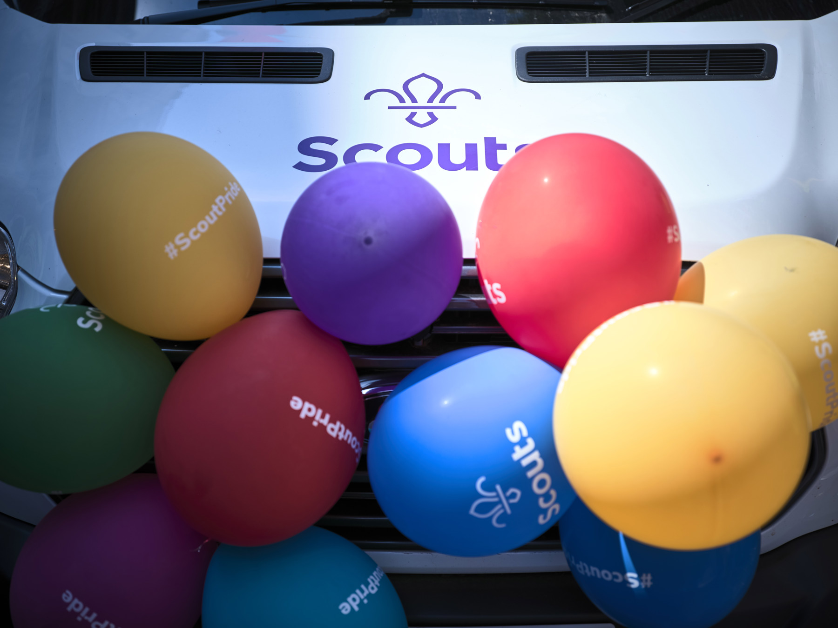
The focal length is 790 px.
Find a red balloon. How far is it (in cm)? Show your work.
Pixel: (260, 430)
Endpoints: (209, 537), (310, 322)
Apparent span = sqrt((310 - 209)**2 + (537 - 322)**2) = 238 px
Real span ~ 27.3 cm
Distance = focal length * real span / apparent span = 790 * 27.3 / 238 = 90.6 cm
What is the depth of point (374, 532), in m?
1.167
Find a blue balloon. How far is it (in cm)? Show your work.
Pixel: (471, 452)
Endpoints: (444, 552), (498, 347)
Apparent span = sqrt((498 - 444)**2 + (552 - 347)**2) = 212 px
Real span ~ 24.3 cm
Distance = focal length * real span / apparent span = 790 * 24.3 / 212 = 90.6 cm
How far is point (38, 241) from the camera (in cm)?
113.3
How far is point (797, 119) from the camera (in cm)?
121.6
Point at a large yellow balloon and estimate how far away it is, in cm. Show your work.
Pixel: (681, 424)
Endpoints: (568, 362), (794, 487)
Apparent span = sqrt((794 - 568)**2 + (487 - 362)**2) = 258 px
Real span ~ 25.7 cm
Distance = focal length * real span / apparent span = 790 * 25.7 / 258 = 78.7 cm
